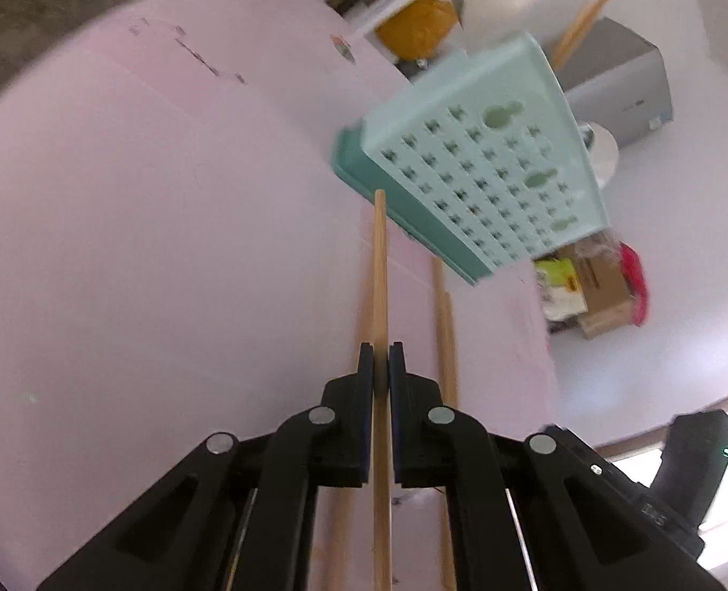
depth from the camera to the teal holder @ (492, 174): 18.7 centimeters.
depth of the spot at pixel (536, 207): 20.8 centimeters.
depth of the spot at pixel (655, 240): 123.8 centimeters.
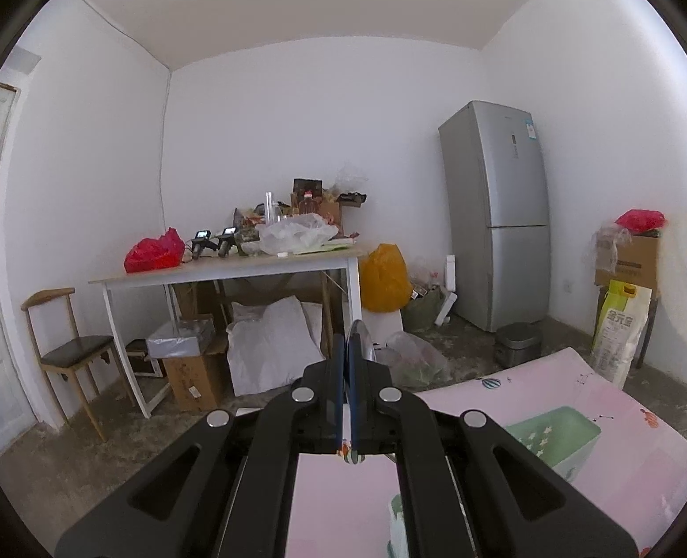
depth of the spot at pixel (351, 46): 182.3 centimeters.
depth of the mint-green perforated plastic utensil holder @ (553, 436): 26.2 centimeters.
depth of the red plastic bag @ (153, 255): 92.4 centimeters.
